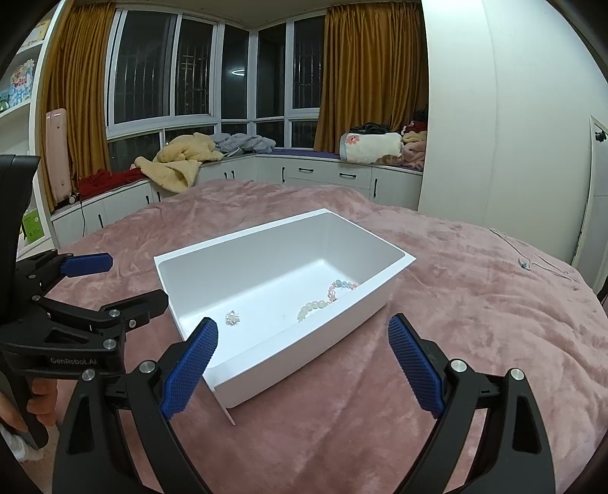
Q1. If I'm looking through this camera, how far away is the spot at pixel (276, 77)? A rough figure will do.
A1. About 224 centimeters.

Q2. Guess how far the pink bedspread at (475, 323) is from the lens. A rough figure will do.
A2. About 30 centimeters.

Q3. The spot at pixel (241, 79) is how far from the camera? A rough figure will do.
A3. About 216 centimeters.

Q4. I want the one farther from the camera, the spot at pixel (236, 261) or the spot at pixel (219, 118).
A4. The spot at pixel (219, 118).

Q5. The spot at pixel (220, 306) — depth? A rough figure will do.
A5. About 32 centimeters.

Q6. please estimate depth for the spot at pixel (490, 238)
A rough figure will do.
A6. About 55 centimeters.

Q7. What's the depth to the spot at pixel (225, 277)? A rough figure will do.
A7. About 31 centimeters.

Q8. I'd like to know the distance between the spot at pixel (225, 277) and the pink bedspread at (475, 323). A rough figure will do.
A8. About 41 centimeters.

